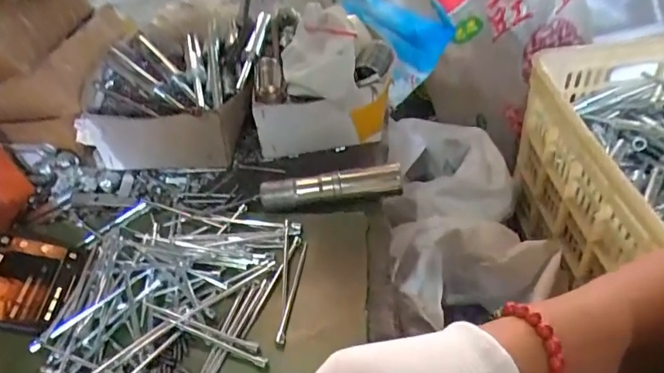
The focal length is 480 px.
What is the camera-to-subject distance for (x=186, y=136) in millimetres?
427

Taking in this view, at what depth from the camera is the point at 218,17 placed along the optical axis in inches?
20.06

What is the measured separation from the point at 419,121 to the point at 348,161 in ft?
1.919

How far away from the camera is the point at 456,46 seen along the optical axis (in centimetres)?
95.8

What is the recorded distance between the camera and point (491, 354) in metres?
0.226

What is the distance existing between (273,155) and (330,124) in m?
0.070

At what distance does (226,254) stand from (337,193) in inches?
4.11

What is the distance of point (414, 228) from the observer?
30.86 inches

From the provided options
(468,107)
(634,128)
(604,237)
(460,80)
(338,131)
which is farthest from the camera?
(468,107)

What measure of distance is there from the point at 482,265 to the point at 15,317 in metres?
0.580

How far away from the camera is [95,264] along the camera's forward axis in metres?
0.366

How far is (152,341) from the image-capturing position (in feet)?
1.059

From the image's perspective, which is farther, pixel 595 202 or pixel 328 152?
pixel 595 202

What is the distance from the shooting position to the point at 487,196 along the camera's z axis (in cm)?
84.8

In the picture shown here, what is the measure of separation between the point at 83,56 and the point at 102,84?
1.42 inches

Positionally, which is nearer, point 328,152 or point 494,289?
point 328,152

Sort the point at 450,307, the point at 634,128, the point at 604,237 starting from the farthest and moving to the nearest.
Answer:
the point at 450,307, the point at 634,128, the point at 604,237

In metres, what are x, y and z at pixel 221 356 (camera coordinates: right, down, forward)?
(-0.073, 0.112, 0.314)

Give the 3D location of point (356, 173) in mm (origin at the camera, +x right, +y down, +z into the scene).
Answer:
(21, -11, 407)

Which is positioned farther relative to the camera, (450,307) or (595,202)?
(450,307)

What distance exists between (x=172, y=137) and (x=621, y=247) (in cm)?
51.2

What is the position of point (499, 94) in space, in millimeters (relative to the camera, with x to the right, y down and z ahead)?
(429, -237, 1219)

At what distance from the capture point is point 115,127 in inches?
16.49
